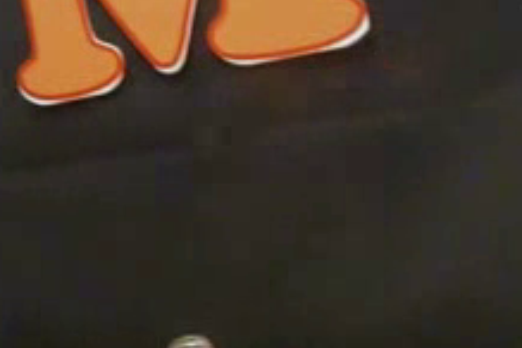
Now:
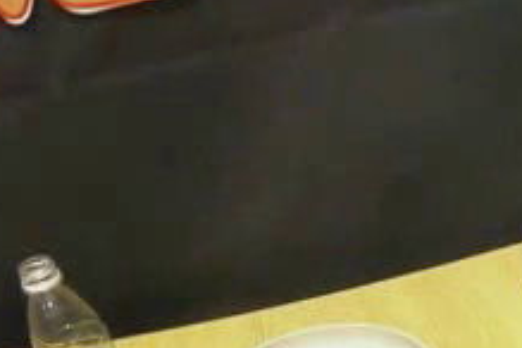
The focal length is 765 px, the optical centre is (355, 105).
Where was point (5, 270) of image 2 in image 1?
[150, 341]
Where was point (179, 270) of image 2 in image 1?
[334, 341]
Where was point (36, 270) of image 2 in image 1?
out of view
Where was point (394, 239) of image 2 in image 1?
out of view
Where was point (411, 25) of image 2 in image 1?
out of view
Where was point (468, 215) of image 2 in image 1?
out of view
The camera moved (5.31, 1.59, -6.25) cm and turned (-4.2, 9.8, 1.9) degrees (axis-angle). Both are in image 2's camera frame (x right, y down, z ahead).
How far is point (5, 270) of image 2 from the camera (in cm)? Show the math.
Same point in image 1: (150, 341)
Lens distortion: too large to triangulate
Depth by eye ≈ 82.7 cm
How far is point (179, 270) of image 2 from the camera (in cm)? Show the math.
Same point in image 1: (334, 341)
Lens distortion: too large to triangulate
Depth by eye ≈ 85.2 cm
